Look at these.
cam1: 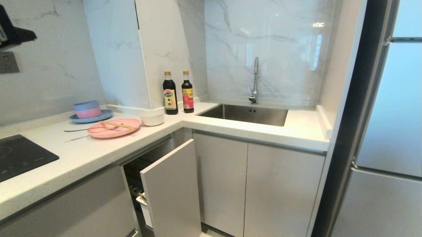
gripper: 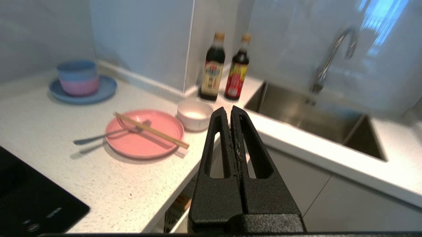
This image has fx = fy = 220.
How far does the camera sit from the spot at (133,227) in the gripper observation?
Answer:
0.383 m
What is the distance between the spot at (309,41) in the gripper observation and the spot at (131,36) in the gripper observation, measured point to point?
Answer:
0.821 m
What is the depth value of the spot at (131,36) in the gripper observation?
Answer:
0.707 m
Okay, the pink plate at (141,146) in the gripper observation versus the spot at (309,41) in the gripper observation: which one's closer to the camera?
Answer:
the pink plate at (141,146) in the gripper observation
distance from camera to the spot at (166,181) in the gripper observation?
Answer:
0.474 m
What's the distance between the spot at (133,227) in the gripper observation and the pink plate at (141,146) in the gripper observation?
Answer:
0.206 m
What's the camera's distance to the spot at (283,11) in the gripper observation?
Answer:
1.018 m
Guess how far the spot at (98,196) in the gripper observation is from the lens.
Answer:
0.423 m
